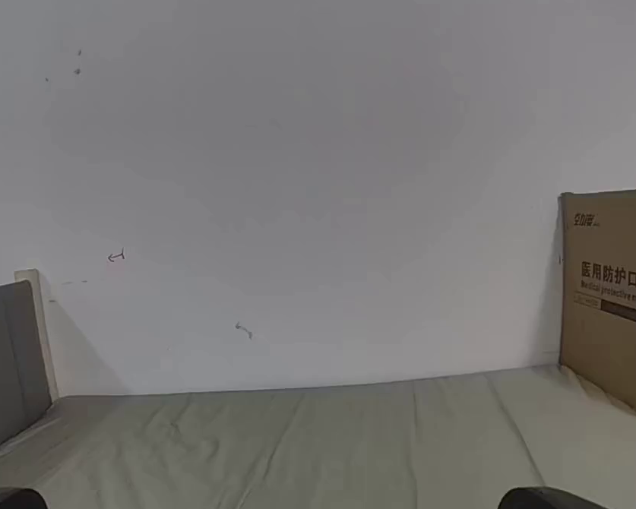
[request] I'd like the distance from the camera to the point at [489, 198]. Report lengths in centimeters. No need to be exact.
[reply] 113cm
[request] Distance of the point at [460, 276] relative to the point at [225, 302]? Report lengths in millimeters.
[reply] 634mm
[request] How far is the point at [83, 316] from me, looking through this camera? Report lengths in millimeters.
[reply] 1072mm
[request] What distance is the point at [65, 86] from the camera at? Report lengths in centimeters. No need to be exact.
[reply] 103cm
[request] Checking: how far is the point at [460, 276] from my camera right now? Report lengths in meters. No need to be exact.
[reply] 1.14m
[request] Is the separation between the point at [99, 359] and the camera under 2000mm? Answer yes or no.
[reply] Yes
